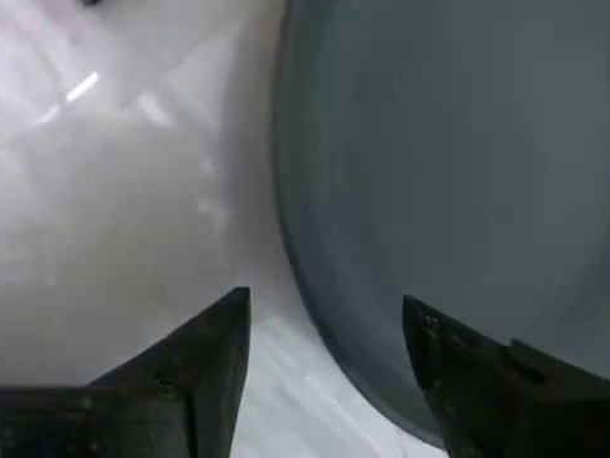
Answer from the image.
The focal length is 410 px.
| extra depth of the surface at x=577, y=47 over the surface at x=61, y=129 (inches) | 2.3 |
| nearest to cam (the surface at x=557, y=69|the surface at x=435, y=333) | surface at x=435, y=333 |
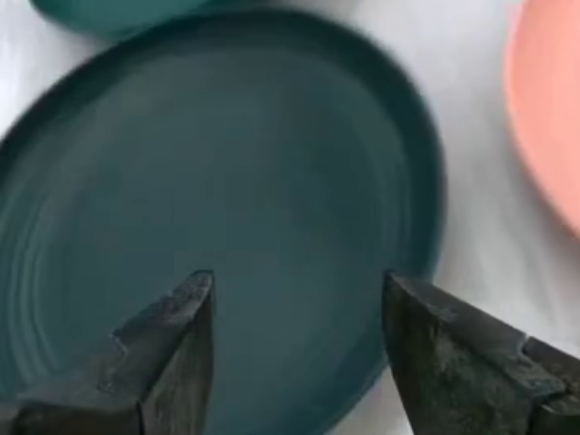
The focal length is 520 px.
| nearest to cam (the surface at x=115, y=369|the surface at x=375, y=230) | surface at x=115, y=369 |
